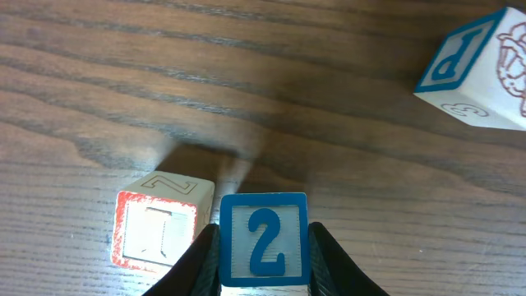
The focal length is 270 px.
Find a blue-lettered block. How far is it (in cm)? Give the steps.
Location: (264, 222)
Endpoints: (220, 240), (307, 240)
Apparent size = 307 - 220 = 87 px
Actual size ≈ 2.8 cm
Distance = focal length * actual size / apparent size = 270 * 2.8 / 87 = 8.7 cm
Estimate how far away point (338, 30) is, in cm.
11.3
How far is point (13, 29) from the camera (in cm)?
11.7
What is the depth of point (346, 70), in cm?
11.5
